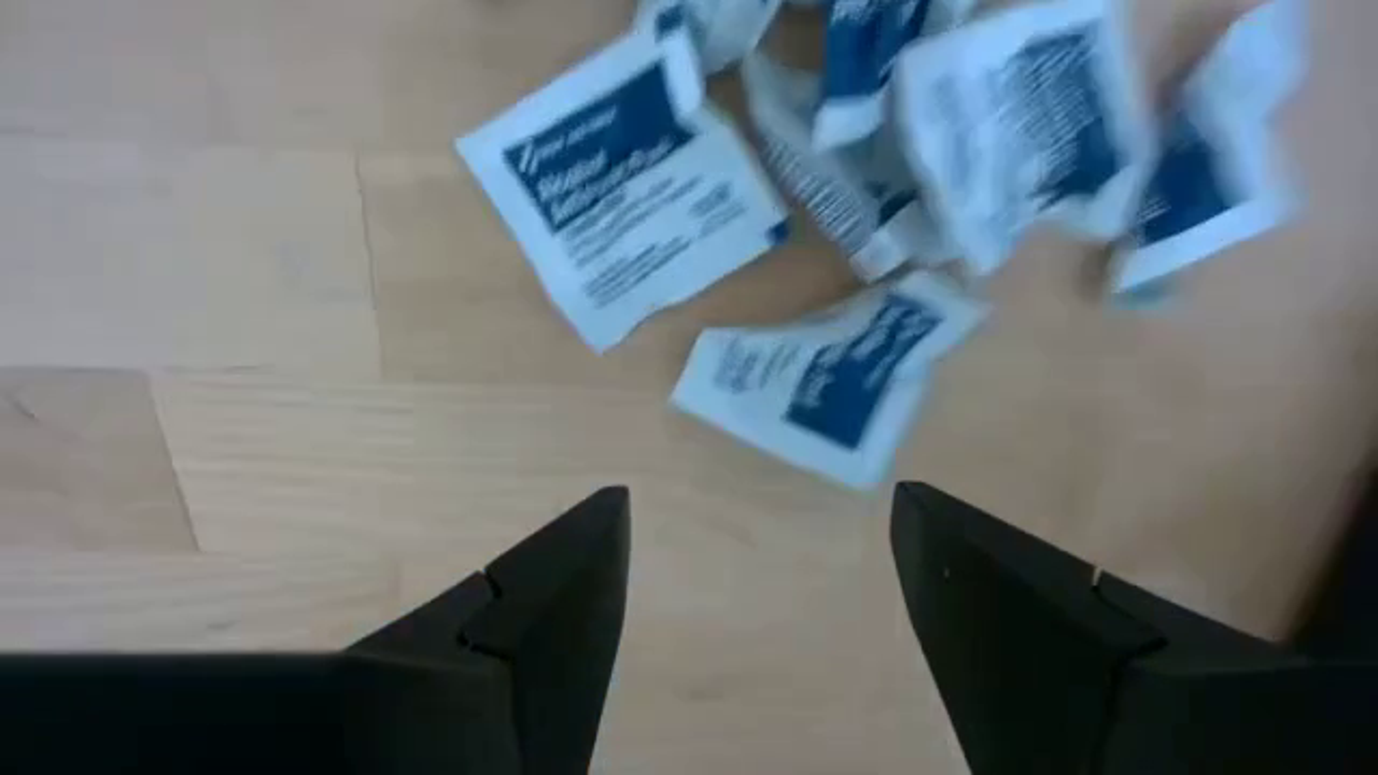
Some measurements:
Quick one: is the blue-printed packet at (619, 175) under 7.2 cm wide?
A) Yes
B) No
A
From where this photo was taken, how far away is the thin white packet at (1021, 110)?
A) 5.6 cm
B) 12.3 cm
C) 26.9 cm
B
What's the distance from my viewpoint to the blue-printed packet at (619, 175)?
A) 6.8 cm
B) 13.1 cm
B
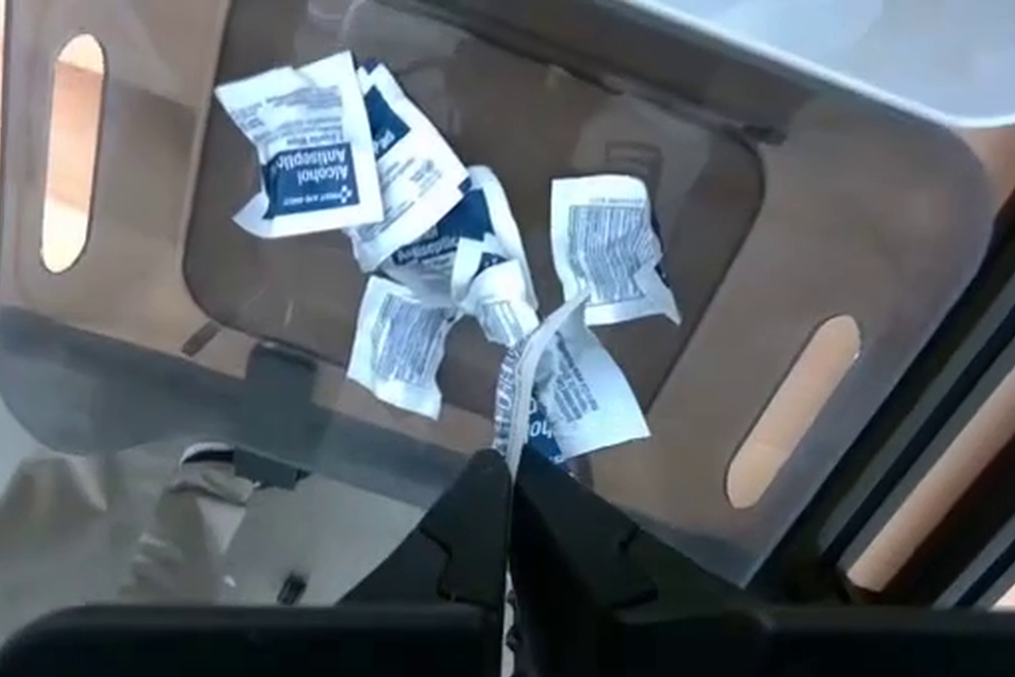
Quick one: is the thin white packet at (403, 321) under 2 cm wide?
A) Yes
B) No
B
From where this photo was taken, how far away is the thin white packet at (403, 321)?
A) 30.9 cm
B) 44.0 cm
C) 21.8 cm
C
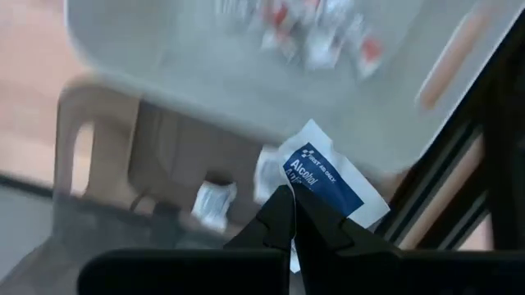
From where this photo was taken, how far away is the thin white packet at (216, 196)?
A) 24.5 cm
B) 35.4 cm
C) 51.1 cm
D) 73.8 cm
A
